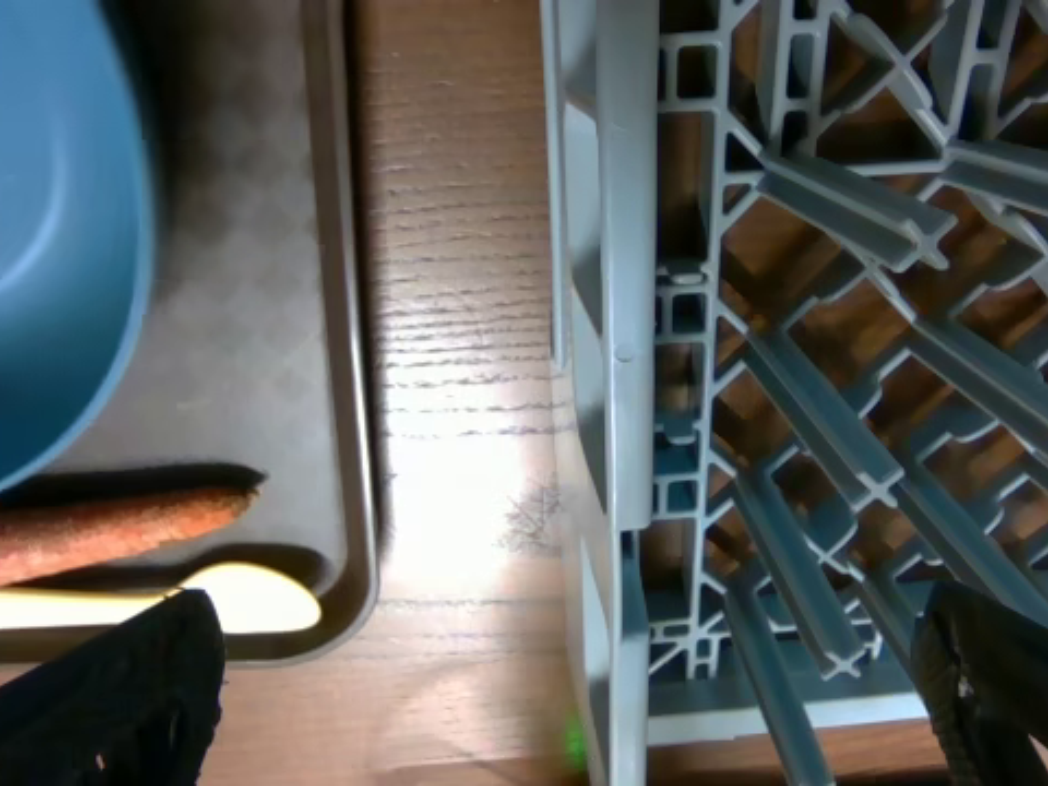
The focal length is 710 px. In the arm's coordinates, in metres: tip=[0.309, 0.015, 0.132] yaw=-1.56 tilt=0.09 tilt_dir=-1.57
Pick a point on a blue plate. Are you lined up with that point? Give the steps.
Blue plate: pixel (5, 151)
Where the gripper would land: (517, 308)
Offset right in the image ~ -0.138 m
Offset up in the image ~ 0.050 m
Image right, in the arm's axes = (cos(yaw), sin(yaw)) = (cos(-1.56), sin(-1.56)) = (0.011, -1.000)
Image up, in the arm's axes = (-sin(yaw), cos(yaw)) = (1.000, 0.011)
Move = offset right * image right + offset up * image up = -0.138 * (0.011, -1.000) + 0.050 * (1.000, 0.011) = (0.048, 0.139) m
Goal = tip + move = (0.309, 0.015) + (0.048, 0.139) = (0.357, 0.154) m
Distance to move = sqrt(0.048**2 + 0.139**2) = 0.147 m
Lined up (within 0.02 m)? 0.147 >= 0.02, so no
